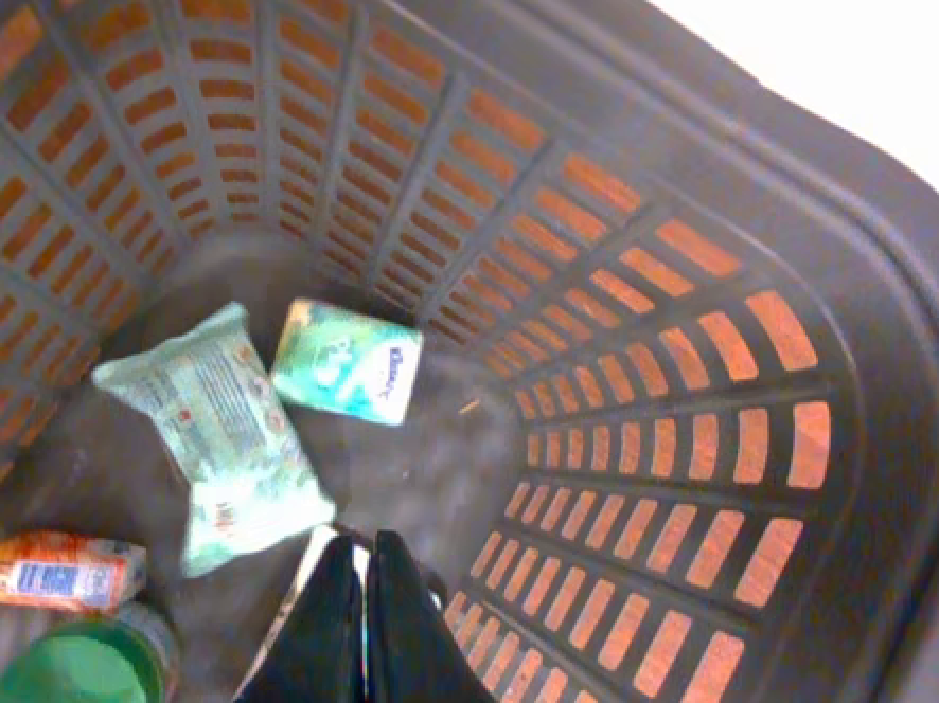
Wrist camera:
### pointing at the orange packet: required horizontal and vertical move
Shift 5.7 inches to the left and 6.5 inches down.

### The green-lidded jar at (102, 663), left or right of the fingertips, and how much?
My estimate is 4.4 inches to the left.

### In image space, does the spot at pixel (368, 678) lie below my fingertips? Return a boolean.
True.

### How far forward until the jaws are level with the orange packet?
Roughly 6.4 inches ahead of the tips.

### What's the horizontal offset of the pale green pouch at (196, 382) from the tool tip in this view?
Approximately 3.6 inches to the left.

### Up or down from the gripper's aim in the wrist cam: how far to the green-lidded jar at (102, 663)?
You need 7.0 inches down.

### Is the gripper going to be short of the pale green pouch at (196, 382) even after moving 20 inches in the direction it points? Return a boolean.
False

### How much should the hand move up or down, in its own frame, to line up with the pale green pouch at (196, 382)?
The gripper's vertical error to the pale green pouch at (196, 382), expressed in its own frame, is 4.3 inches down.

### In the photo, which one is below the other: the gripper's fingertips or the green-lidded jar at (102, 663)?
The green-lidded jar at (102, 663) appears below the gripper's fingertips in the photo.

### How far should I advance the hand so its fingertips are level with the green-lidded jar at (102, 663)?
4.8 inches.

